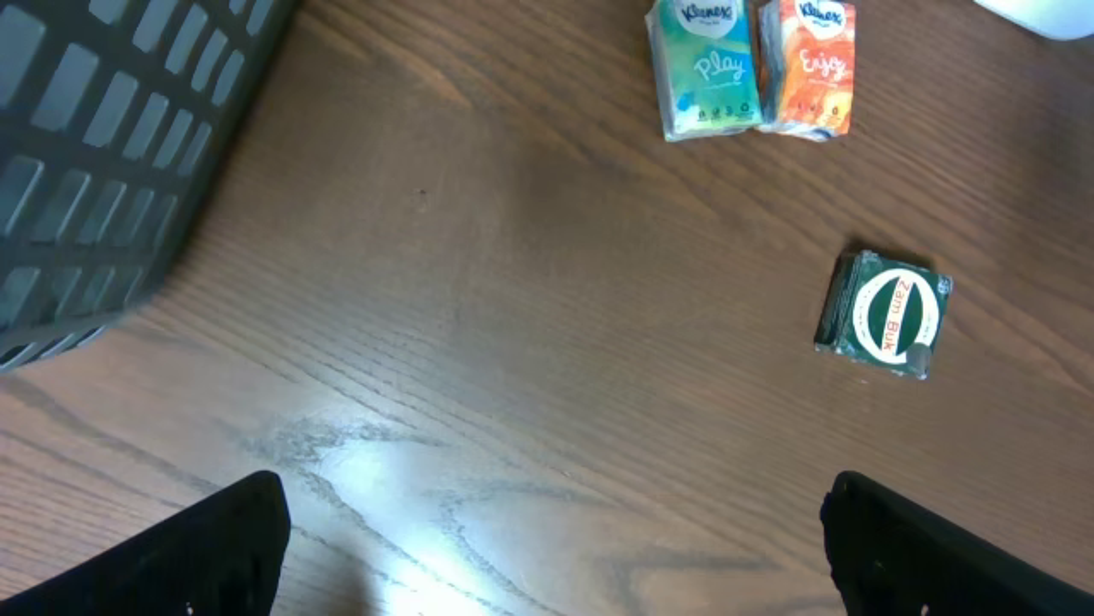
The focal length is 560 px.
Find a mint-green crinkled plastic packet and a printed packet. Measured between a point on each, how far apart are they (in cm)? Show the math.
Mint-green crinkled plastic packet: at (705, 69), depth: about 29.9 cm
Printed packet: at (807, 26), depth: about 30.2 cm
Difference across the image: about 6.3 cm
Depth difference = 30.2 - 29.9 = 0.3 cm
Straight-line distance = sqrt(difference across the image^2 + depth difference^2) = sqrt(6.3^2 + 0.3^2) = 6.3 cm
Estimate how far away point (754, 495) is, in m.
0.343
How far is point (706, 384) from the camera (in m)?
0.338
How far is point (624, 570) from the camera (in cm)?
33.6
